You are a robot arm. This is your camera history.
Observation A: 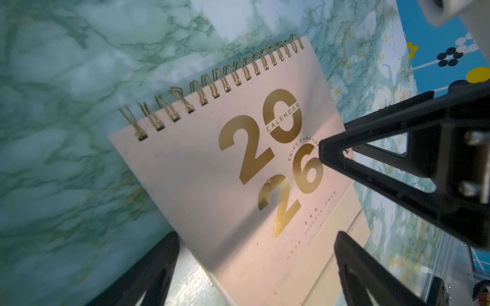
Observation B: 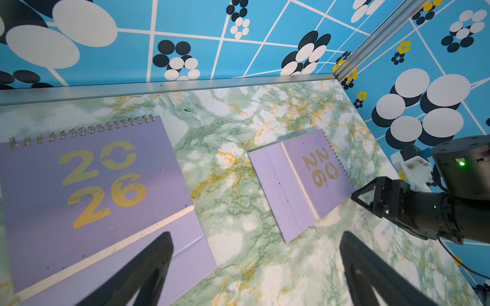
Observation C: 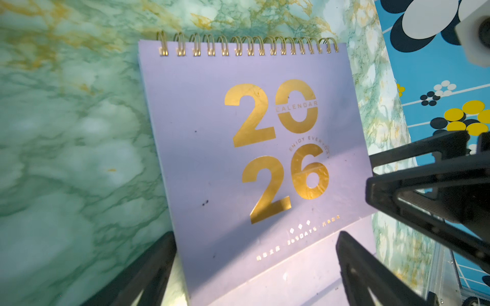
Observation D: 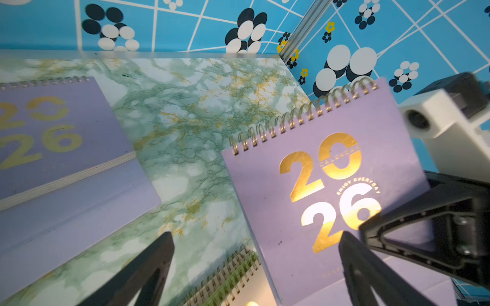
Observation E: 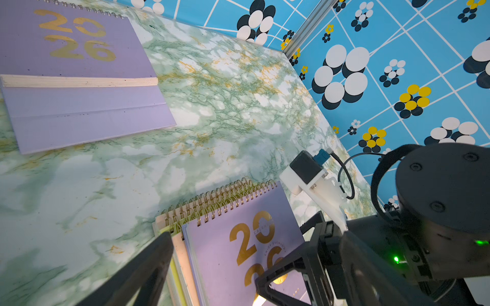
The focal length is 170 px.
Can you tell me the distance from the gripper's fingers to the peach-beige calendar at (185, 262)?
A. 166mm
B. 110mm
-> B
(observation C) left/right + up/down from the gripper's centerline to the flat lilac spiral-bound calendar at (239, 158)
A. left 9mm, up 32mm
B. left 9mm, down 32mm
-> A
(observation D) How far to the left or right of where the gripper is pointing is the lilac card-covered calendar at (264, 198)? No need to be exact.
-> right 10mm
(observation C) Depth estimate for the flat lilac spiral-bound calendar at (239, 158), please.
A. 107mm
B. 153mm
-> A
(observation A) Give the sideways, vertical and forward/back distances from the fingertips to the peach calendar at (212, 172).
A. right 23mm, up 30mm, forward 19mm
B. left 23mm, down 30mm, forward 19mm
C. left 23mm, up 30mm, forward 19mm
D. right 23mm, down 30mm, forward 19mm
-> C
